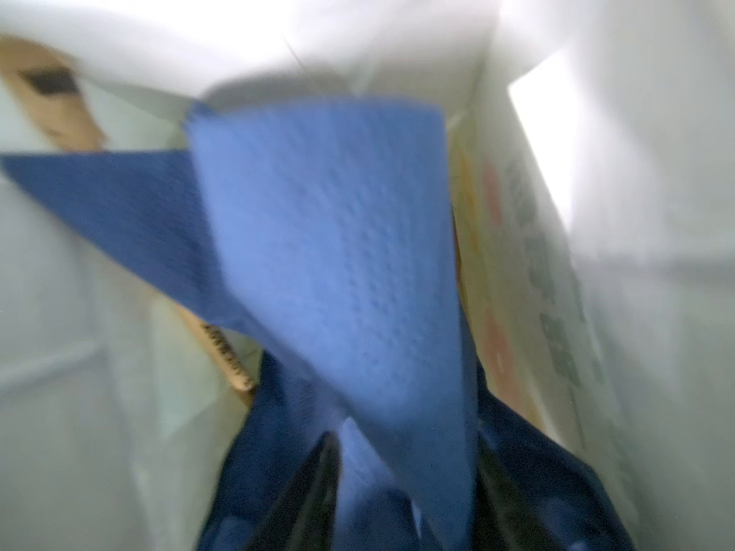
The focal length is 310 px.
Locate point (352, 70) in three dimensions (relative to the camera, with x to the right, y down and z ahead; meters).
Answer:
(-0.003, -0.050, 0.082)

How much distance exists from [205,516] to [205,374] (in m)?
0.039

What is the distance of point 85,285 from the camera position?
0.261 ft

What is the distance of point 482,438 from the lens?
0.085 meters

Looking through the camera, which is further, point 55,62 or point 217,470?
point 217,470

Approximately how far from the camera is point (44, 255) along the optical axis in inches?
2.86

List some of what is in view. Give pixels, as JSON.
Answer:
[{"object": "blue embossed paper napkin", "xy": [336, 267]}]

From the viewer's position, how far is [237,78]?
0.264ft

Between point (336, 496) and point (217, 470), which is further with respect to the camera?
point (217, 470)

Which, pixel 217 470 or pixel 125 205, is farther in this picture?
pixel 217 470

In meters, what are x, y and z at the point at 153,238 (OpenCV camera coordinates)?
(-0.052, -0.009, 0.083)

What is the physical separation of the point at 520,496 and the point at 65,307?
10.6 centimetres

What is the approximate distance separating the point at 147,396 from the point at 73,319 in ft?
0.089

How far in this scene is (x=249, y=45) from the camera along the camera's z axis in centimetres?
7.2

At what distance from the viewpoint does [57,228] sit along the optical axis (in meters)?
0.076

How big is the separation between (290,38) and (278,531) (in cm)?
9.6

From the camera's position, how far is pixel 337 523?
87mm

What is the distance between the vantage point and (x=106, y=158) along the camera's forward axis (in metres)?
0.075
